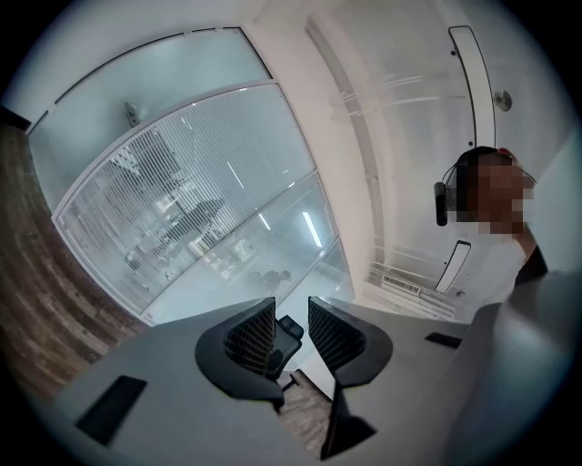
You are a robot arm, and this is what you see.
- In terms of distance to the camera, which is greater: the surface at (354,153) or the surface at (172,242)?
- the surface at (354,153)
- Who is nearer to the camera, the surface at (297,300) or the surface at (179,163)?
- the surface at (179,163)
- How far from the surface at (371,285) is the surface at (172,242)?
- 3.65 m
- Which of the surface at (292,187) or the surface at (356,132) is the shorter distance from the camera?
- the surface at (292,187)
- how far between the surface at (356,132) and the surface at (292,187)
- 1.54 m
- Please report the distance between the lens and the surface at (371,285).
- 2.87 m
